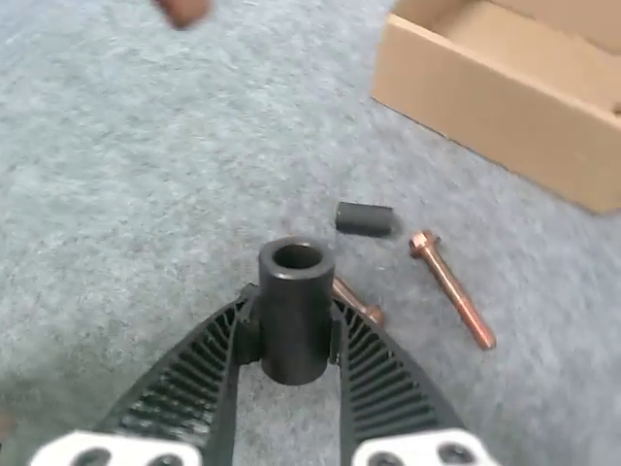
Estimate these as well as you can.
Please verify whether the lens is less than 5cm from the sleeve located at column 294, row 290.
No
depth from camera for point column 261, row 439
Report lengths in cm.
21.8cm
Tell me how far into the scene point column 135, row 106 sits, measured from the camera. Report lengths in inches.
12.8in
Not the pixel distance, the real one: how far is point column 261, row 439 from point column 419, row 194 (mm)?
181mm
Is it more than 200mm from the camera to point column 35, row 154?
Yes
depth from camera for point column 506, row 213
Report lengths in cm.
29.6cm
